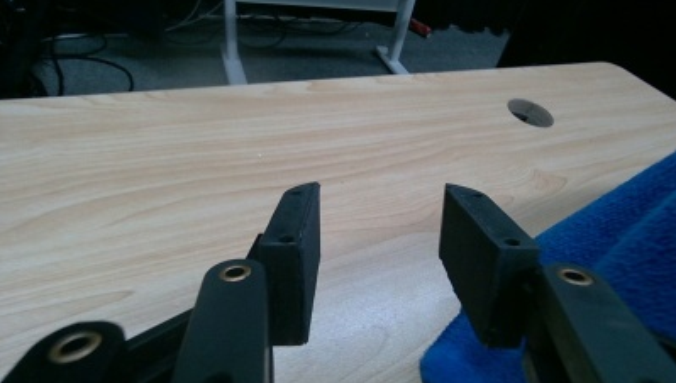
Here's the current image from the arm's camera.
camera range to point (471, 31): 230 cm
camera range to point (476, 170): 30 cm
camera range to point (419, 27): 210 cm
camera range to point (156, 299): 19 cm
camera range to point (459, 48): 210 cm
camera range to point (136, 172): 24 cm
